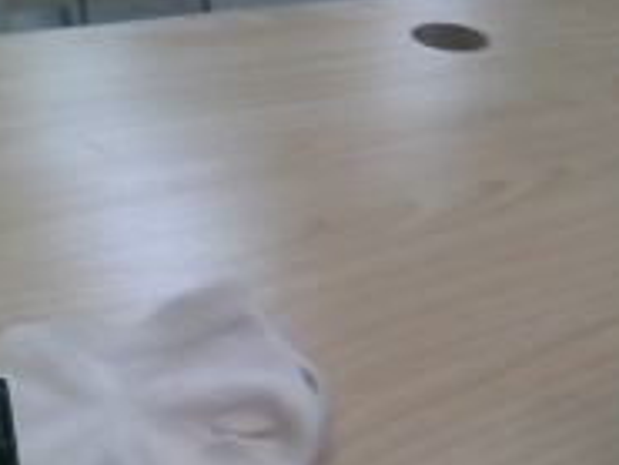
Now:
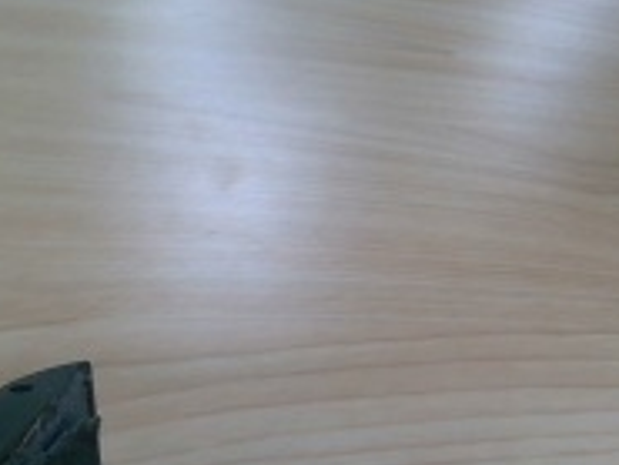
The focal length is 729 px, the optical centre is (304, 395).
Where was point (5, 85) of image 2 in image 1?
out of view
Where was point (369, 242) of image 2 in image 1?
out of view
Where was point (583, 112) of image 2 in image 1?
[237, 205]
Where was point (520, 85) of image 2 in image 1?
[172, 197]
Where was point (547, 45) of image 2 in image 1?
[214, 141]
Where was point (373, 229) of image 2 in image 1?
out of view
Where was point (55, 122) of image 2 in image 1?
out of view
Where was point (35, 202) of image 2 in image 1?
out of view
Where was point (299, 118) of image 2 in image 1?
out of view
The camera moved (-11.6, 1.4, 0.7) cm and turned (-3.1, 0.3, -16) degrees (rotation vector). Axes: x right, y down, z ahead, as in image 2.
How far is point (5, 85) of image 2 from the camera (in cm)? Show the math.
Match in image 1: out of view, so can't triangulate
Estimated depth ≈ 20.4 cm
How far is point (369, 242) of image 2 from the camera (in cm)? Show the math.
Match in image 1: out of view, so can't triangulate
Estimated depth ≈ 20.0 cm
